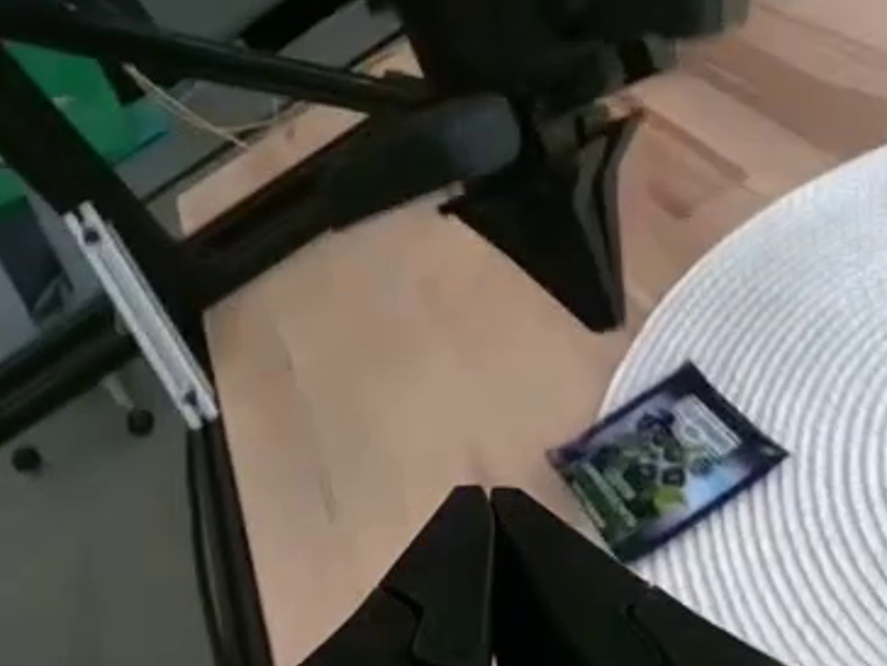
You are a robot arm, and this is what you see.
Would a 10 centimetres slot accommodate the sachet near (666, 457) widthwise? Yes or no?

Yes.

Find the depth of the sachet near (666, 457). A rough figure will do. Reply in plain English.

The distance between the lens and the sachet near (666, 457) is 0.32 metres.

